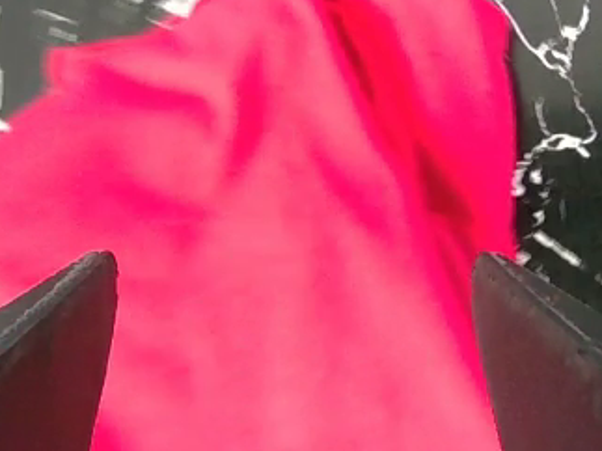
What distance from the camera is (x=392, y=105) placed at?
255 millimetres

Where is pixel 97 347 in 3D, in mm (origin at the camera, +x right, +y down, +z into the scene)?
(-38, 23, 139)

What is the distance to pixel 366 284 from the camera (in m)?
0.241

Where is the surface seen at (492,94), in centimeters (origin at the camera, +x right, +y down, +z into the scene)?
(6.6, -4.6, 25.0)

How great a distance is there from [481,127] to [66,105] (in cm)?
15.6

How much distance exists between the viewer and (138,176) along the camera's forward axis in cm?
27.0

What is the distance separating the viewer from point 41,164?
0.917ft

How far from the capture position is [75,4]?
36.7 centimetres

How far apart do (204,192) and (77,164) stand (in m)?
0.053

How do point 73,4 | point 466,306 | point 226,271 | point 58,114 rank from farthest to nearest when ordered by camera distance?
point 73,4
point 58,114
point 226,271
point 466,306

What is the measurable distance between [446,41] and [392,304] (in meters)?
0.092

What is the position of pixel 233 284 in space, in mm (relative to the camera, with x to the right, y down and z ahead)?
(-23, 20, 257)

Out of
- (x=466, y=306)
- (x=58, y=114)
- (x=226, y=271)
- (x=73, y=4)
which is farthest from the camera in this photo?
(x=73, y=4)

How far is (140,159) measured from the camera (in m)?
0.269

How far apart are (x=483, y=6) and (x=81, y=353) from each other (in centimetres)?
18.7

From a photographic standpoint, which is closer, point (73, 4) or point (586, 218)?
point (586, 218)

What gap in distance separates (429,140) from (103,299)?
146 millimetres

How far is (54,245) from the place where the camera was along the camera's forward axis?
0.911ft

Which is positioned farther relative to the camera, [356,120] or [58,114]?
[58,114]

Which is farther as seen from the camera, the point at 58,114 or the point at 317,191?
the point at 58,114

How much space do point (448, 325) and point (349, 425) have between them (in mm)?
45

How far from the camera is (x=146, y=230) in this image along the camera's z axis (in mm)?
269

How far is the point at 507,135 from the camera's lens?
0.825ft
